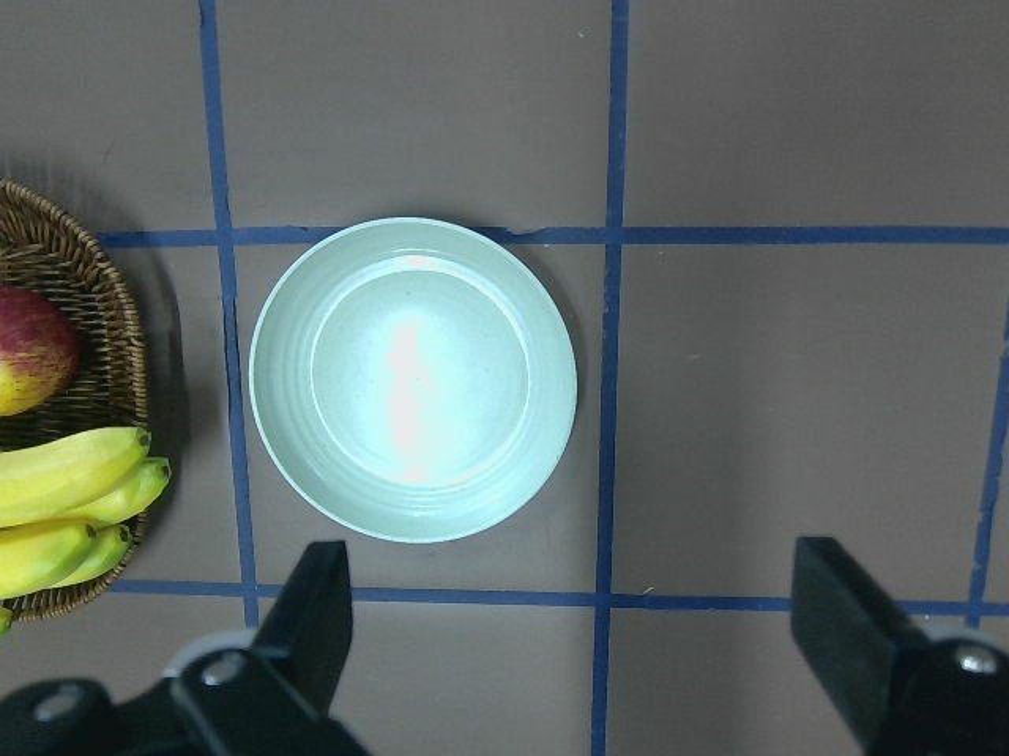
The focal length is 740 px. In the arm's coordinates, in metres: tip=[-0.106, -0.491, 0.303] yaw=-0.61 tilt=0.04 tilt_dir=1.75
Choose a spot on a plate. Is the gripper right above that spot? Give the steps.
Plate: pixel (415, 381)
Where the gripper would land: (562, 357)
Error right in the picture ≈ -0.090 m
Error up in the picture ≈ -0.016 m
Picture right, in the arm's axes = (cos(yaw), sin(yaw)) = (cos(-0.61), sin(-0.61)) = (0.820, -0.573)
Picture up, in the arm's axes = (-sin(yaw), cos(yaw)) = (0.573, 0.820)
Move = error right × picture right + error up × picture up = -0.090 × (0.820, -0.573) + (-0.016) × (0.573, 0.820) = (-0.083, 0.038) m
New position = tip + move = (-0.106, -0.491) + (-0.083, 0.038) = (-0.189, -0.453) m
Distance to move = √((-0.083)² + 0.038²) = 0.091 m
Lined up (within 0.02 m)? 0.091 ≥ 0.02, so no
